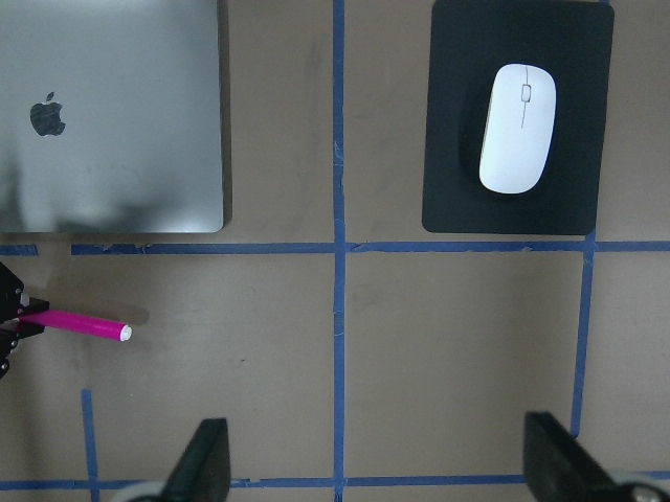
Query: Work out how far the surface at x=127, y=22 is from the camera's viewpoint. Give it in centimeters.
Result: I'd estimate 41.6 centimeters.
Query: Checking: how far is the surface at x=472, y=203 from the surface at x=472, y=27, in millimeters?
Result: About 156 millimeters.
